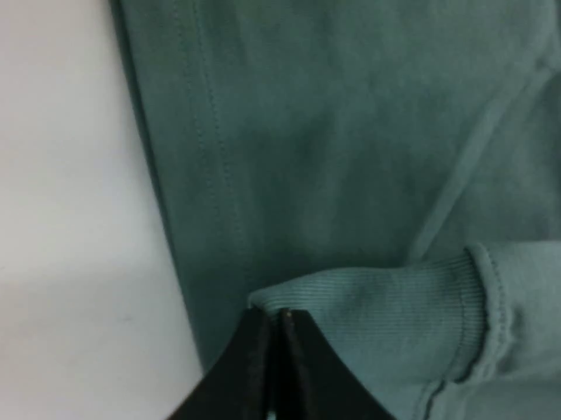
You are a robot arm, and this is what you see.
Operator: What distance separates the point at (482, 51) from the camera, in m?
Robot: About 0.193 m
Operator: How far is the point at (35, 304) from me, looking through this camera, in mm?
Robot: About 169 mm
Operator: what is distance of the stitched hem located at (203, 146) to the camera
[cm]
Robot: About 17.3 cm
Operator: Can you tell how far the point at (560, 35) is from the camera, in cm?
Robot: About 19.7 cm
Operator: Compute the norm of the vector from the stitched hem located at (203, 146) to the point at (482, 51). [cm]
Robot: About 10.6 cm
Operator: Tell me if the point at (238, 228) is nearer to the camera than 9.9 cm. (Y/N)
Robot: N
